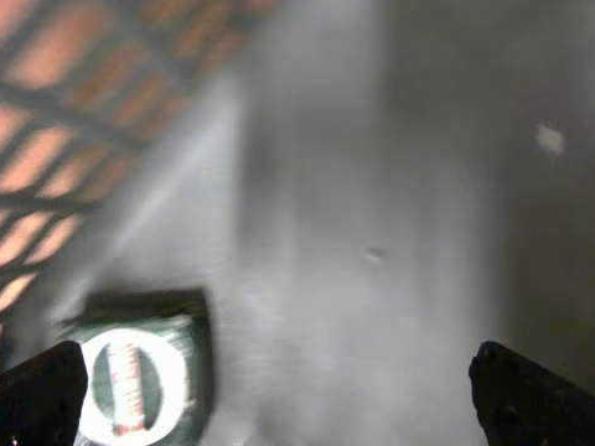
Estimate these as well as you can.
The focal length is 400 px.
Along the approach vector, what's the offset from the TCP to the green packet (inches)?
3.0 inches
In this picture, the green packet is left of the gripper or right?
left
